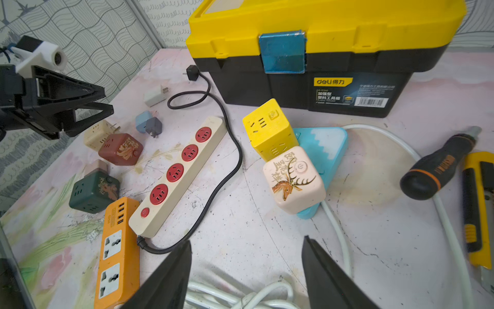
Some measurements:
In this image, how far are the gripper's fingertips from the light blue socket plate at (323,142)?
(a) 21.1 cm
(b) 39.5 cm
a
Is the robot's tool lined up with the beige cube plug at (292,176), allowing 3 cm of error?
(a) No
(b) Yes
a
Along the gripper's pointing direction, how far is the fingertip plane from the beige cube plug at (292,176)?
(a) 4.7 cm
(b) 10.2 cm
b
